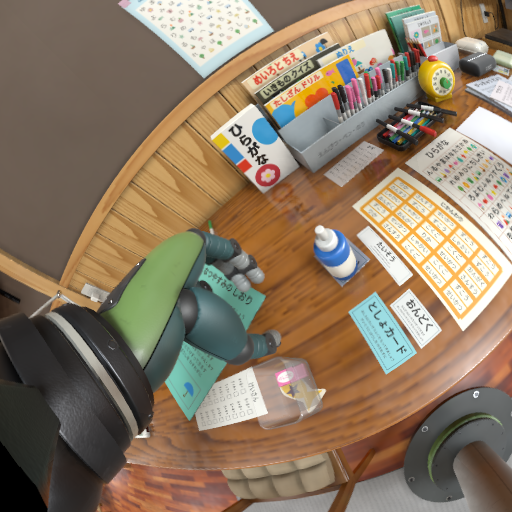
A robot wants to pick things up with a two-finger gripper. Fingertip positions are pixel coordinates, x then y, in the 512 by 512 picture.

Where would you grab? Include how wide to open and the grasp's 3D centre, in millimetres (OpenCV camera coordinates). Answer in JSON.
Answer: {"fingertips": [[308, 258], [351, 233]], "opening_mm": 61, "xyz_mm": [89, -12, 250]}

